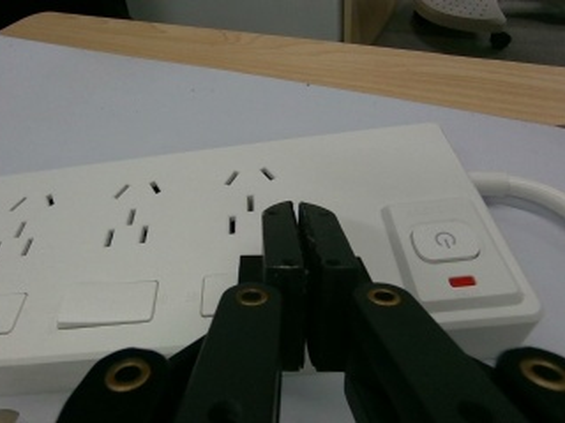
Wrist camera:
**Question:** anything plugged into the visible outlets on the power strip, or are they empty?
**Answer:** The visible outlets are empty.

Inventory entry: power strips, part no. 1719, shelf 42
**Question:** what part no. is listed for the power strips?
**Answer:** Part no. 1719

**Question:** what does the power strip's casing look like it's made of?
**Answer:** It looks like white plastic.

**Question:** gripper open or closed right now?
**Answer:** Closed, fingertips together

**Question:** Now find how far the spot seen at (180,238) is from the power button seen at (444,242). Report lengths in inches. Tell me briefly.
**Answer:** Estimated: 3 in.

